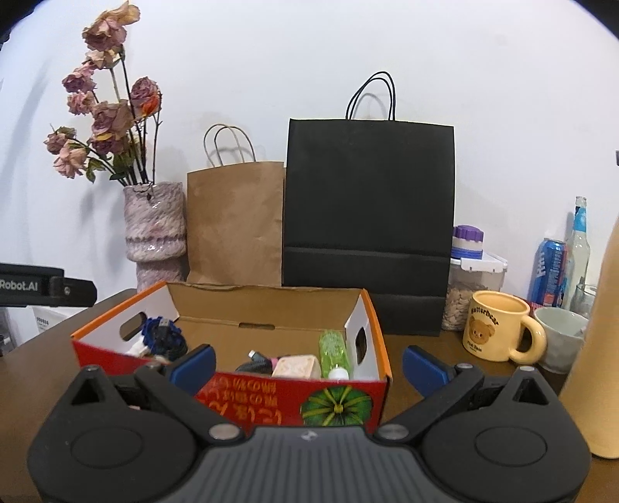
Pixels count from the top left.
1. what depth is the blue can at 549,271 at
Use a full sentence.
The distance between the lens and the blue can at 549,271 is 420 mm.
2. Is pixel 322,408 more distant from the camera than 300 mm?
no
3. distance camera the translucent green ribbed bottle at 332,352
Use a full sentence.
The camera sees the translucent green ribbed bottle at 332,352 at a depth of 324 mm.
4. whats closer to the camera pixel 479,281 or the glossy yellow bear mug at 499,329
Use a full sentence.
Depth-wise, of pixel 479,281 and the glossy yellow bear mug at 499,329, the nearer is the glossy yellow bear mug at 499,329.
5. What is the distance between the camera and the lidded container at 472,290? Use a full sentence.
The distance between the lens and the lidded container at 472,290 is 406 mm.
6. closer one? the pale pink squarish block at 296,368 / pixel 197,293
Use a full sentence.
Of pixel 197,293 and the pale pink squarish block at 296,368, the one nearer the lens is the pale pink squarish block at 296,368.
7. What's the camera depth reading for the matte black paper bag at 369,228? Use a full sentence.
The scene depth at the matte black paper bag at 369,228 is 406 mm.
